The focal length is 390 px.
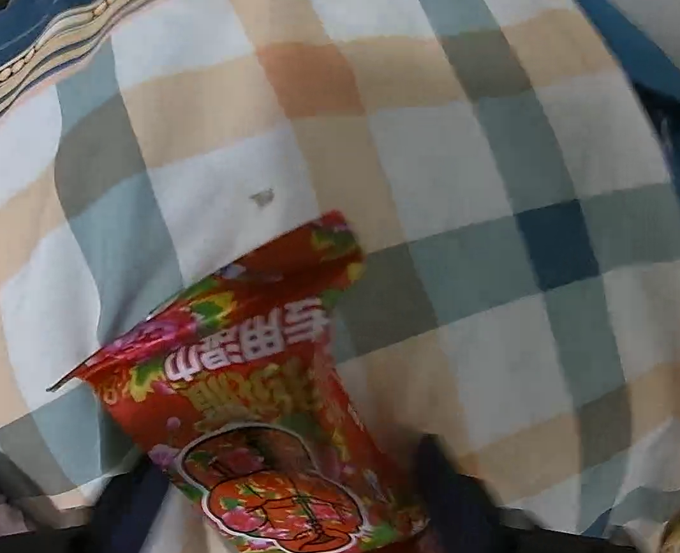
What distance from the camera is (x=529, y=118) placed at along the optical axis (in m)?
0.13

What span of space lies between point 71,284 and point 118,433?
44 mm

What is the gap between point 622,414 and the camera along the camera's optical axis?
4.75 inches

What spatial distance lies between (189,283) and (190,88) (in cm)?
5.7

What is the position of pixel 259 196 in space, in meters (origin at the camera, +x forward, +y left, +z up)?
(0.099, 0.020, 0.021)

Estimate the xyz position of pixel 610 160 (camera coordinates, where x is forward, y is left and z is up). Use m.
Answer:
(0.122, -0.106, 0.049)

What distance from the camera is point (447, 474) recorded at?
0.09 meters

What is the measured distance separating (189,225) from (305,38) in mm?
72

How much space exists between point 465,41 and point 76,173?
14.1cm

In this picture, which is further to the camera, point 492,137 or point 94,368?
point 492,137

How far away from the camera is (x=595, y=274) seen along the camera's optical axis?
124 mm

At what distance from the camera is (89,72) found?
10.0 centimetres

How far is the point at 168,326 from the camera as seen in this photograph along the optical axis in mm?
89

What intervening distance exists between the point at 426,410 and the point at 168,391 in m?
0.07

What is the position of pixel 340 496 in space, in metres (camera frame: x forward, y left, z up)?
(0.092, -0.001, -0.057)

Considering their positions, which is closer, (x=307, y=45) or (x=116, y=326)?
(x=116, y=326)

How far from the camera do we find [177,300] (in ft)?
0.30

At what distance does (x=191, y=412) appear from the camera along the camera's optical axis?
87 millimetres

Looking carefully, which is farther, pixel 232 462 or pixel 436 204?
pixel 436 204

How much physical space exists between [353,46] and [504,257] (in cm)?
8.5

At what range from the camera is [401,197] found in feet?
0.39
